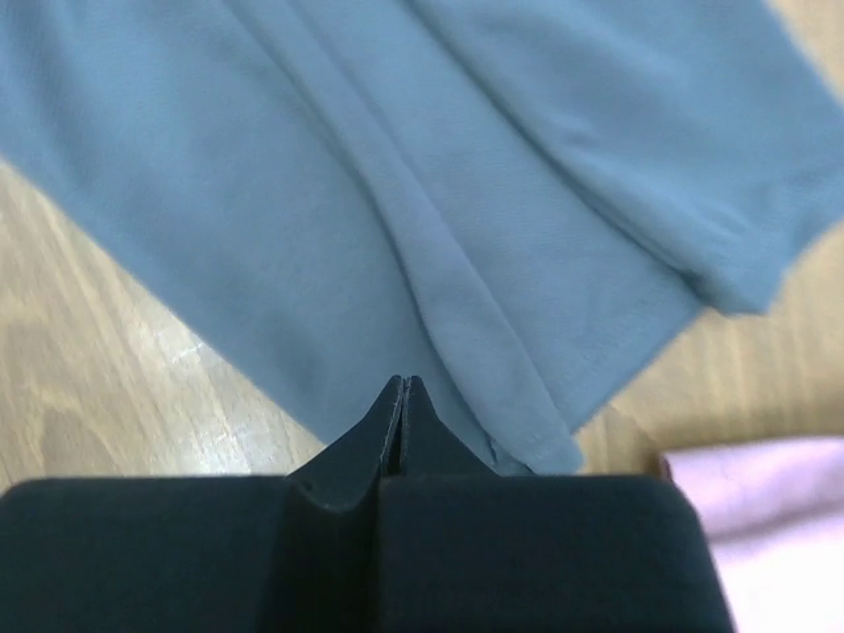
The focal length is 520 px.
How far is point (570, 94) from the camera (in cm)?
18.5
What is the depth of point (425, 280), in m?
0.187
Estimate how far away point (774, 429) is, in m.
0.224
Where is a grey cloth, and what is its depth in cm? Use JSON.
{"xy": [488, 198], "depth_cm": 19.0}
